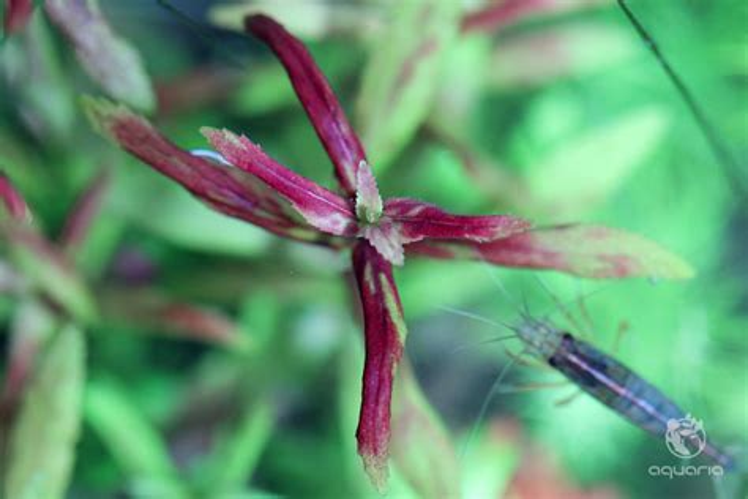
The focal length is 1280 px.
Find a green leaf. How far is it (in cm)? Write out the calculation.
Position in the image: (597, 163)
Edge pixels: (535, 202), (665, 114)
Size in the image = √((665 − 535)² + (202 − 114)²) = 157 px
Real size ≈ 2.4 cm
Depth = focal length × real size ÷ size in the image = 1280 × 2.4 ÷ 157 = 19.6 cm
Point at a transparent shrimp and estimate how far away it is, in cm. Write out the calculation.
Position in the image: (606, 379)
Edge pixels: (510, 326), (733, 463)
Size in the image = √((733 − 510)² + (463 − 326)²) = 262 px
Real size ≈ 3.0 cm
Depth = focal length × real size ÷ size in the image = 1280 × 3.0 ÷ 262 = 14.7 cm
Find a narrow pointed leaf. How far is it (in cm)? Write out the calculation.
Position in the image: (570, 251)
Edge pixels: (409, 245), (690, 267)
Size in the image = √((690 − 409)² + (267 − 245)²) = 282 px
Real size ≈ 3.1 cm
Depth = focal length × real size ÷ size in the image = 1280 × 3.1 ÷ 282 = 14.1 cm
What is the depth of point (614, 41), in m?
0.224
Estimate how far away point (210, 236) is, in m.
0.183
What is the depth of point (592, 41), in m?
0.222
